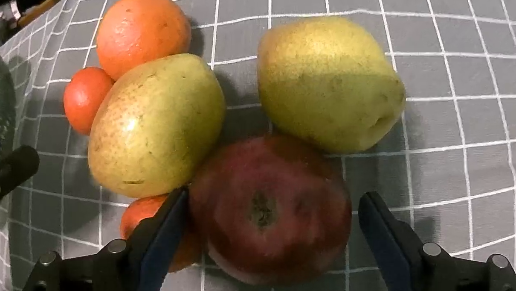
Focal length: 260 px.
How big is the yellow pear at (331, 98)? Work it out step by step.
Real size ~ 6.0 cm
Endpoints: (325, 16), (336, 152)
Apparent size = sqrt((336 - 325)**2 + (152 - 16)**2) = 136 px
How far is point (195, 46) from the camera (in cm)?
17.8
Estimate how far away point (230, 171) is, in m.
0.095
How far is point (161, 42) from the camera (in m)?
0.135
